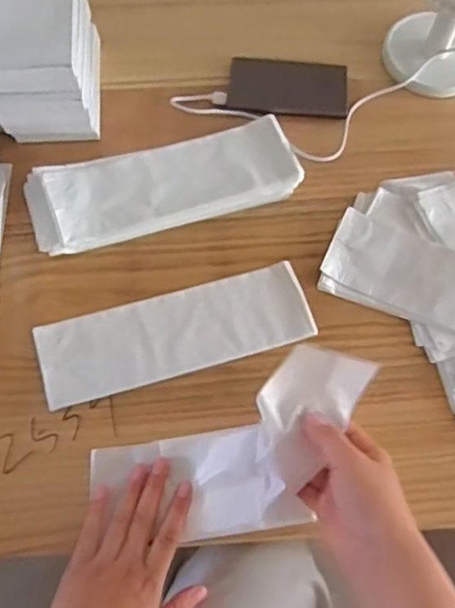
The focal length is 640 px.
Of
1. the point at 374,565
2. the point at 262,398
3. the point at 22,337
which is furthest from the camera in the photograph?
the point at 22,337

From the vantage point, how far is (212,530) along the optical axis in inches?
20.45

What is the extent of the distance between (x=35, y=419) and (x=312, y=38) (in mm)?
509

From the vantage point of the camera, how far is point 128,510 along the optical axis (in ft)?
1.73

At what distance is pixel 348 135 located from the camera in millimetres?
681

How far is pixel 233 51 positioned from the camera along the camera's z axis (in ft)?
2.35

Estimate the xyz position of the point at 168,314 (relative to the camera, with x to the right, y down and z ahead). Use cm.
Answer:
(-5.5, 1.0, 60.6)

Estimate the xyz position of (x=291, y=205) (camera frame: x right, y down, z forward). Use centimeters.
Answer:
(6.5, -10.0, 65.2)

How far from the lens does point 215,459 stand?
0.53 metres

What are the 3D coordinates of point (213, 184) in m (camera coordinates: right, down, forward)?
(-0.014, -0.120, 0.650)

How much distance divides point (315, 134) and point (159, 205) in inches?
7.24

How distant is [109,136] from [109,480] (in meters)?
0.36

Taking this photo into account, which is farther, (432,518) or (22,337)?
(22,337)

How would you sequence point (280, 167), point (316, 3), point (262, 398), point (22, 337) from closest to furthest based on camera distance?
point (262, 398)
point (22, 337)
point (280, 167)
point (316, 3)

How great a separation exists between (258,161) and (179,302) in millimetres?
169

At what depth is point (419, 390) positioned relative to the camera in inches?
22.96

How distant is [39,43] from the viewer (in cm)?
56.7

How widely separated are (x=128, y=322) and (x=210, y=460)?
6.00 inches

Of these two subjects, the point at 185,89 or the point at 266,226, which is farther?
the point at 185,89

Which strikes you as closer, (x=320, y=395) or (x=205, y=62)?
(x=320, y=395)

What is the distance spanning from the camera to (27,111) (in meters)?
0.60

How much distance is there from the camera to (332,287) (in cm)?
61.6

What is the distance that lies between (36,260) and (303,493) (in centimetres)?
33.2
